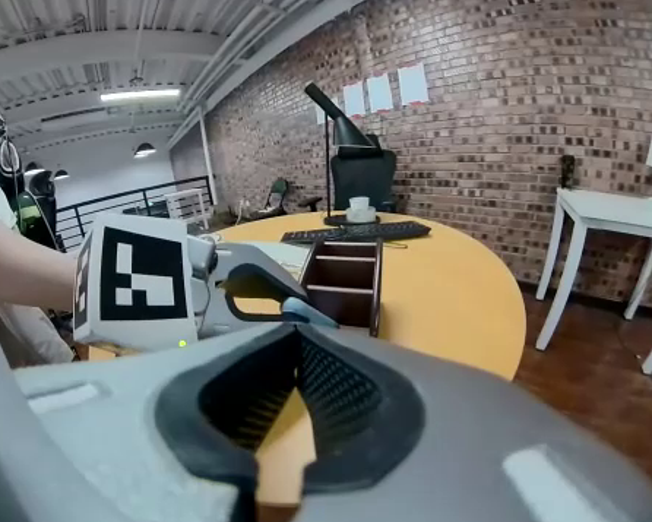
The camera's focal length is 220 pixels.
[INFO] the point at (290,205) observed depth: 290.8 centimetres
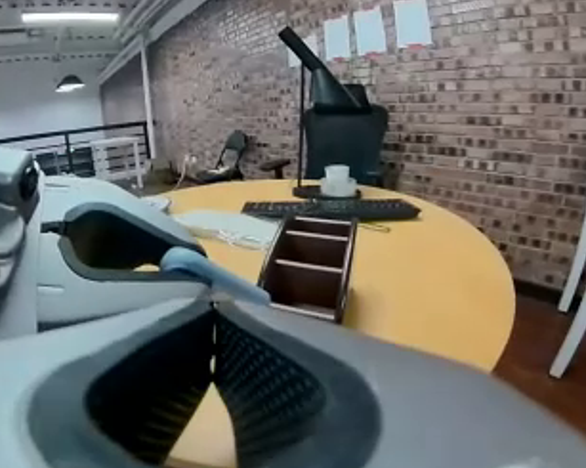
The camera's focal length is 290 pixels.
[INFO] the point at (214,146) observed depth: 335.4 centimetres
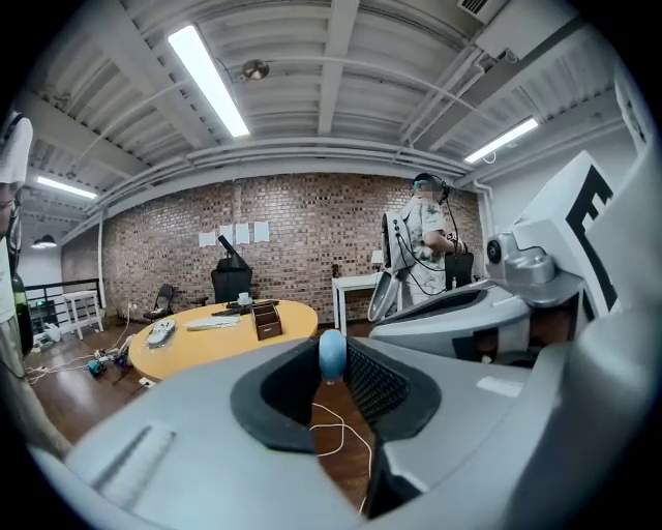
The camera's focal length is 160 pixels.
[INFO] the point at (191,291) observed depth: 202.5 centimetres
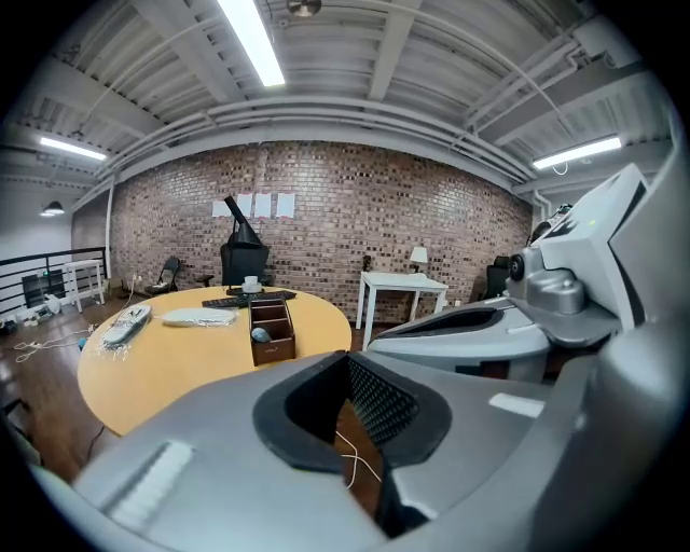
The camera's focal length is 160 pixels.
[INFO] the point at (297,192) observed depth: 184.7 centimetres
